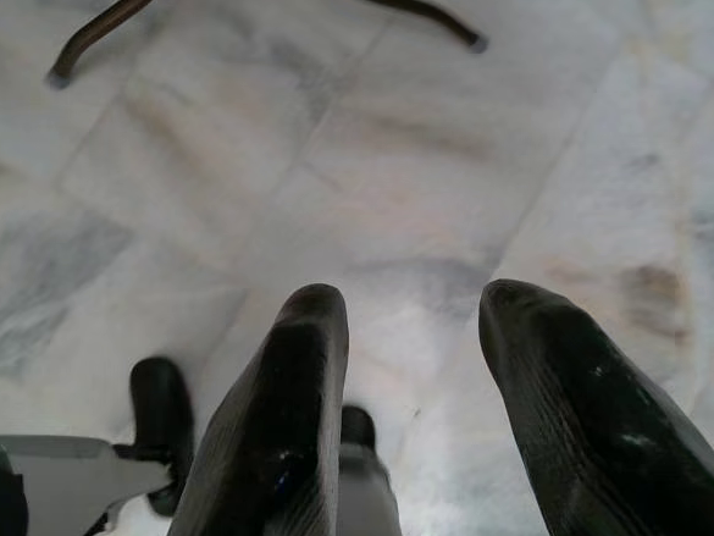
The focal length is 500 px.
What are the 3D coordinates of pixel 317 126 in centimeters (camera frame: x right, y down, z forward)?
(-5.7, -20.7, 72.0)

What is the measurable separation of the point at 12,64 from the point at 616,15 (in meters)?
0.981

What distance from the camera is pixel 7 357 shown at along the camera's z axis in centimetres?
65.3

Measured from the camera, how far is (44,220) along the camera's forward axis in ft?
2.257

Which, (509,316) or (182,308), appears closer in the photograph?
(509,316)

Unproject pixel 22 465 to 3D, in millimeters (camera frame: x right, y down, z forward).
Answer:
(-219, 130, 327)

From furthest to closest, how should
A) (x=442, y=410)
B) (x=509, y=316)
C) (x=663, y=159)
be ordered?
(x=663, y=159) > (x=442, y=410) > (x=509, y=316)

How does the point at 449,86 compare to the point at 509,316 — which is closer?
the point at 509,316

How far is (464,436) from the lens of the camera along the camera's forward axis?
0.644m

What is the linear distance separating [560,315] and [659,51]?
93.7 cm

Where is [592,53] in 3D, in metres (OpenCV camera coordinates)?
(0.385, -0.351, 0.793)

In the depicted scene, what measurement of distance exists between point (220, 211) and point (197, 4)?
0.353 meters

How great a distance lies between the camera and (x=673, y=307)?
0.687 meters

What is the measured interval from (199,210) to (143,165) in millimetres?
108

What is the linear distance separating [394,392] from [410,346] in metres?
0.065

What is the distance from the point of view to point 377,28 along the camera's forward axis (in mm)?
760

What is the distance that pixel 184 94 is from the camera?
2.399 feet

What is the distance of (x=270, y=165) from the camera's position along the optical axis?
0.707 metres

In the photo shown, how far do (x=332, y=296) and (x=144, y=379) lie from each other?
599mm

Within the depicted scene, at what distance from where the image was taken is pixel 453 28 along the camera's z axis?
721 millimetres

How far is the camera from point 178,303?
66.9cm

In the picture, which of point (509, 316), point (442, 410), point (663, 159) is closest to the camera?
point (509, 316)
